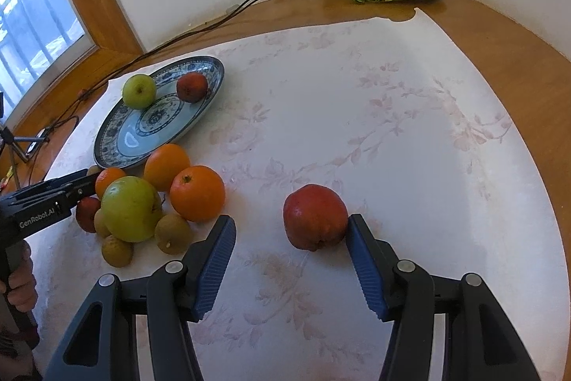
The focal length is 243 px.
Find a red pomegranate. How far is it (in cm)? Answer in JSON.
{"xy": [316, 216], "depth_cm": 10.7}
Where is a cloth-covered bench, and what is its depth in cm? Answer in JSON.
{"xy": [429, 129], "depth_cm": 14.8}
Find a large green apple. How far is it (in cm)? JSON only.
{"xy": [130, 209], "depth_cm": 12.3}
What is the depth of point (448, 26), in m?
0.260
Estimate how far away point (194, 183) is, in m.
0.132
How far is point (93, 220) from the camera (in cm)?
14.2
